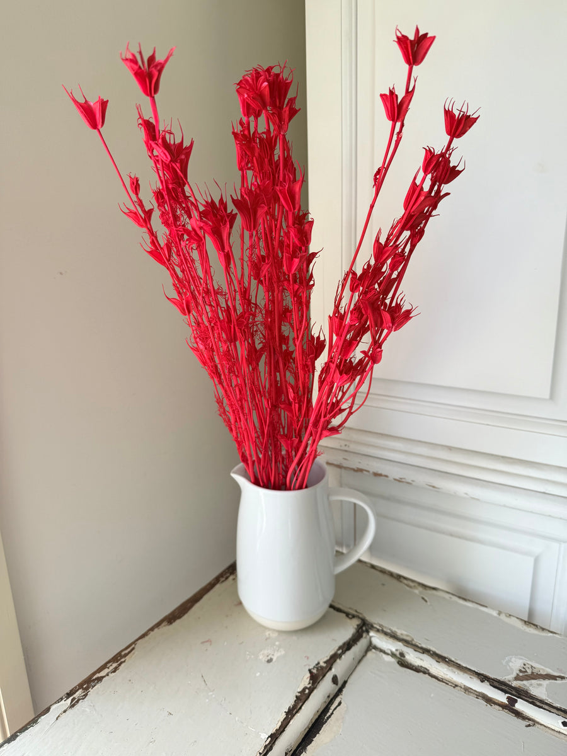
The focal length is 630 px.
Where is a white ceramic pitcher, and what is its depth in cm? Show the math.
Position in the image: (291, 549)
Endpoints: (276, 628), (315, 462)
Size in the image = √((315 − 276)² + (628 − 462)²) = 171 px
True size ≈ 18.6 cm
Distance = focal length × true size / size in the image = 630 × 18.6 / 171 = 68.5 cm
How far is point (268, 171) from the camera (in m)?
0.58
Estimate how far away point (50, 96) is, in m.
0.61
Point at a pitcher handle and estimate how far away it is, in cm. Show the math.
Position in the image: (367, 532)
Endpoints: (353, 563), (354, 491)
Size in the image = √((354 − 353)² + (563 − 491)²) = 72 px
True size ≈ 8.3 cm
Distance = focal length × true size / size in the image = 630 × 8.3 / 72 = 72.6 cm
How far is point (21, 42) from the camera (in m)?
0.59
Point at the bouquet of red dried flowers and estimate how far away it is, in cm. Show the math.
Position in the image: (277, 265)
Endpoints: (254, 68), (303, 484)
Size in the image = √((303 − 254)² + (484 − 68)²) = 419 px
True size ≈ 40.1 cm
Distance = focal length × true size / size in the image = 630 × 40.1 / 419 = 60.3 cm
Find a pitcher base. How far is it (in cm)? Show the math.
Position in the image: (286, 624)
Endpoints: (250, 616), (320, 618)
Size in the image = √((320 − 250)² + (618 − 616)²) = 70 px
True size ≈ 7.7 cm
Distance = focal length × true size / size in the image = 630 × 7.7 / 70 = 69.3 cm
